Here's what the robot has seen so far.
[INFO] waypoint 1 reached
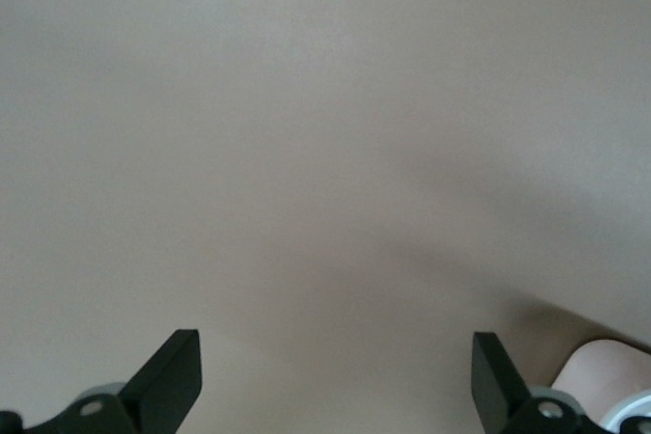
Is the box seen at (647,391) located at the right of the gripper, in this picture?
Yep.
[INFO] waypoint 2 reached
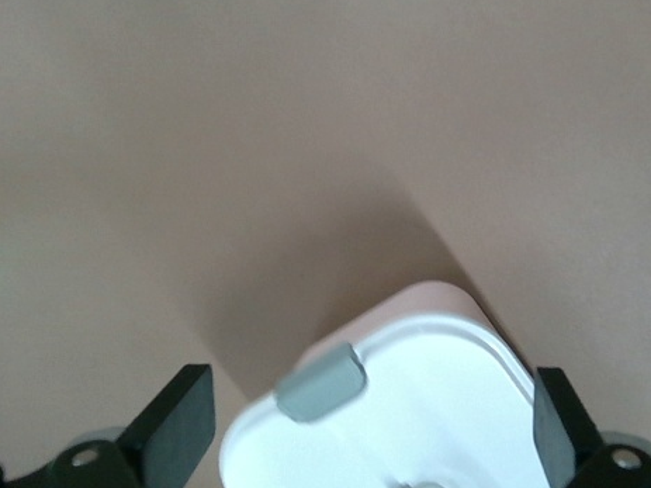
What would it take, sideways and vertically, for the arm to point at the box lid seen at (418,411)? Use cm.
Right: 1.7 cm / down: 10.7 cm.
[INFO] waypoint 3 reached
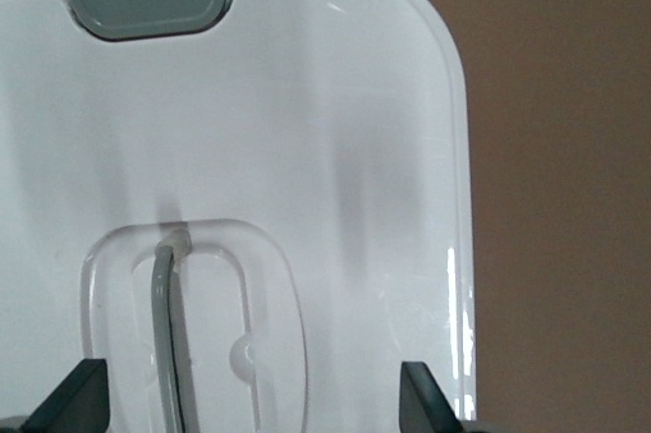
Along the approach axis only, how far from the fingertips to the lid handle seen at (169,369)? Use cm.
3.3 cm.
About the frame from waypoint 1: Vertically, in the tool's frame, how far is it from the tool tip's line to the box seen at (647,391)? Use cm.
Down: 15.2 cm.
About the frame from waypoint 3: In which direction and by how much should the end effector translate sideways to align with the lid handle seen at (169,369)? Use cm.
Left: 3.6 cm.
